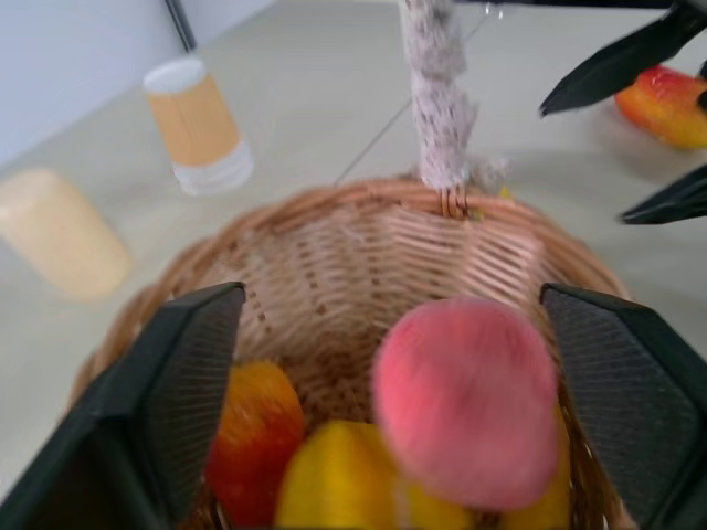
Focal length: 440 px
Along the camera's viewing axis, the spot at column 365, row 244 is 0.22 m out.
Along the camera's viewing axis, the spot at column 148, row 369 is 0.06 m out.
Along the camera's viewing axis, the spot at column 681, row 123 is 0.32 m out.
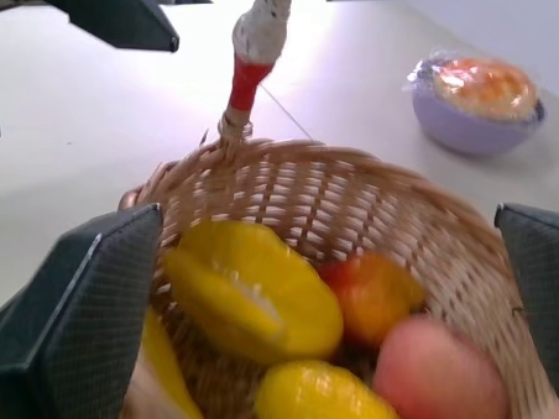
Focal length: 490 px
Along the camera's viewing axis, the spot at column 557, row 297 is 0.08 m out.
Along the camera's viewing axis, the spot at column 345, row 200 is 0.28 m out.
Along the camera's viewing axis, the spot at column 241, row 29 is 0.19 m out.
